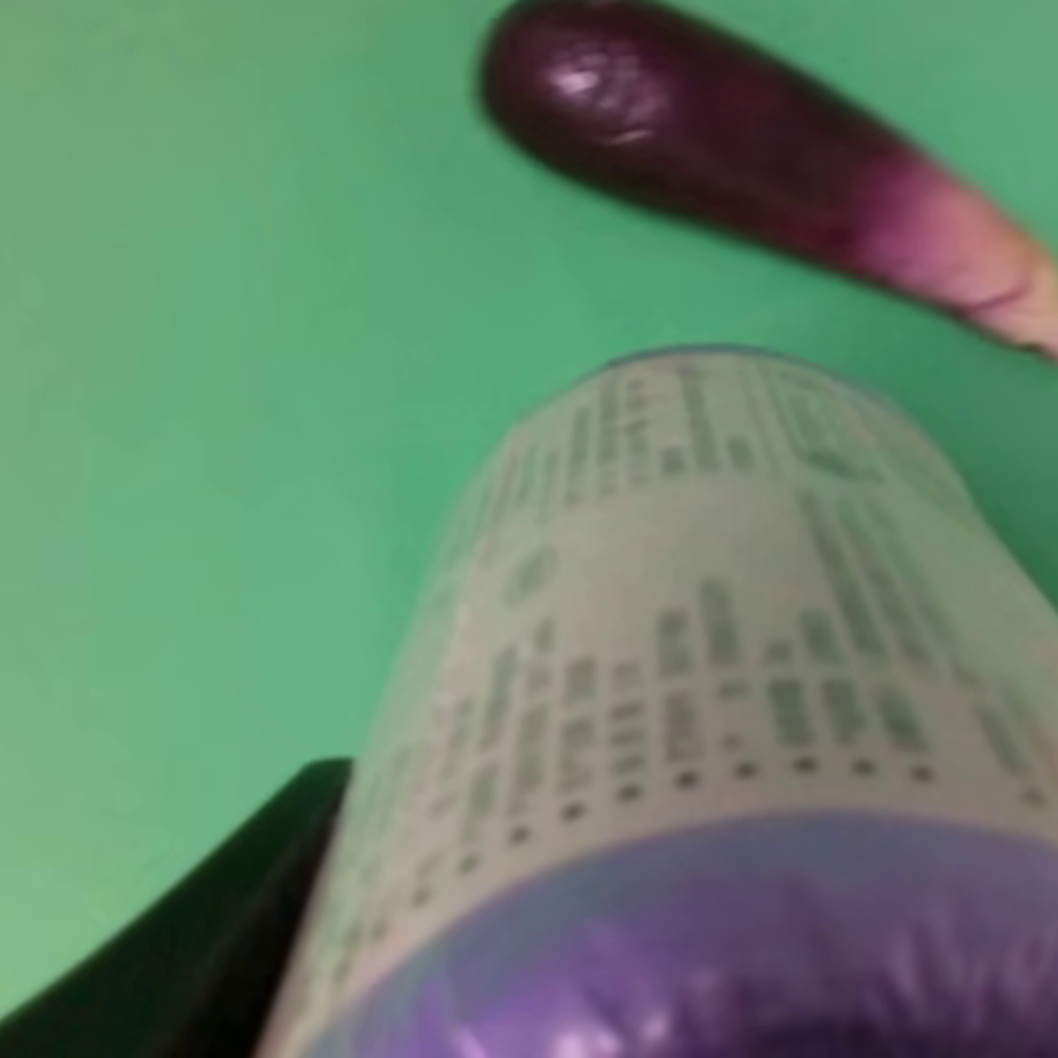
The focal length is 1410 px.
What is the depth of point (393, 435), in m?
0.336
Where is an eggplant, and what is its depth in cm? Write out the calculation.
Pixel: (752, 151)
Edges: (771, 249), (834, 91)
Apparent span = √((834 − 771)² + (249 − 91)²) = 170 px
Physical span ≈ 3.9 cm
Distance = focal length × physical span / apparent span = 1410 × 3.9 / 170 = 32.3 cm
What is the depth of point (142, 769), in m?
0.321
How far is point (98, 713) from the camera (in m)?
0.319
